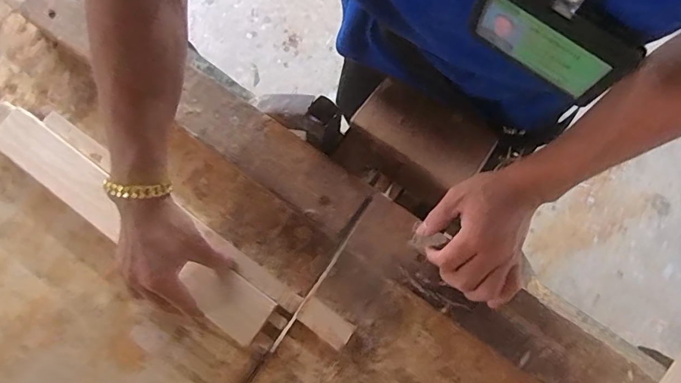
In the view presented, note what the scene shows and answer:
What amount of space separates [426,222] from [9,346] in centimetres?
46.4

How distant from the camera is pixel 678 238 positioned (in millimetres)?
1229

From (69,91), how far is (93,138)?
3.29 inches

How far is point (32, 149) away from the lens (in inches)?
20.34

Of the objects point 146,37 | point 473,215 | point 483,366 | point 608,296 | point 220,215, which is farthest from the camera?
point 608,296

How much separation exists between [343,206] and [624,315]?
41.86 inches

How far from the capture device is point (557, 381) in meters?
0.419

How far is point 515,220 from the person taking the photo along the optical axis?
0.395 meters

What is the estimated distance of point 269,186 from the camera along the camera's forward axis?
19.11 inches

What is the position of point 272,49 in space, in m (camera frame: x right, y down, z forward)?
(-0.221, -0.464, 1.397)

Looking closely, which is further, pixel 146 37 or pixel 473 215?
pixel 473 215

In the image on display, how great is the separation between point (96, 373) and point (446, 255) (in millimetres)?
391

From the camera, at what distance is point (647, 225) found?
4.039 feet

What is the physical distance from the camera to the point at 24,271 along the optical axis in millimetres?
518

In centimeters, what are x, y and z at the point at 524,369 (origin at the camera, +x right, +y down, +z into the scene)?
(17.9, 17.2, 42.3)

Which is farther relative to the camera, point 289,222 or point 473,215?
point 289,222

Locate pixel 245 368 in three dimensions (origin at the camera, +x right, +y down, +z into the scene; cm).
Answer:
(-10.2, 18.9, 47.7)

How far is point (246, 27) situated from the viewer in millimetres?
1427

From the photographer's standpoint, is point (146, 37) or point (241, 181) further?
point (241, 181)

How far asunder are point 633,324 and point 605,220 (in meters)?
0.286

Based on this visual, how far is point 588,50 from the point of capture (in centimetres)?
24.7

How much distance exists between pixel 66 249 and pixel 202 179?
0.167 meters

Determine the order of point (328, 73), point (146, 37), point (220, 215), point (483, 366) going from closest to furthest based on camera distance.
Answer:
point (146, 37) < point (483, 366) < point (220, 215) < point (328, 73)
